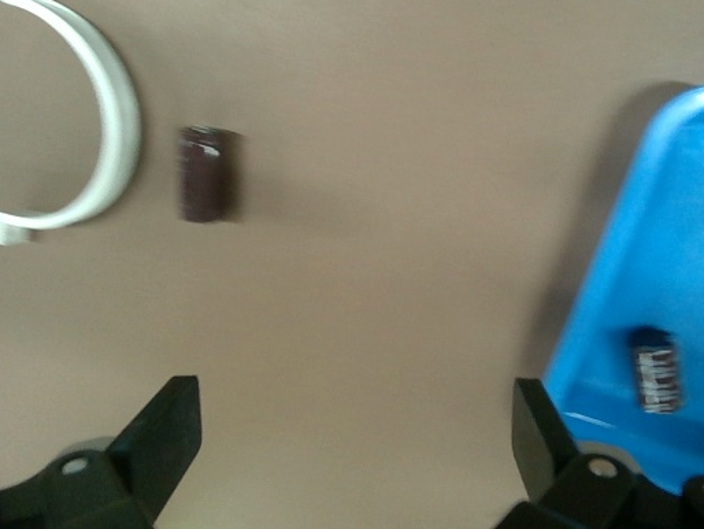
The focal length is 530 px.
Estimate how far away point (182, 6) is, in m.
0.35
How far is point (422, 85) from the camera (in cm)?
33.8
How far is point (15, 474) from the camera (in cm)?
47.6
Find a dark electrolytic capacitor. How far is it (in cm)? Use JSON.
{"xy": [654, 350], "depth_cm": 32.9}
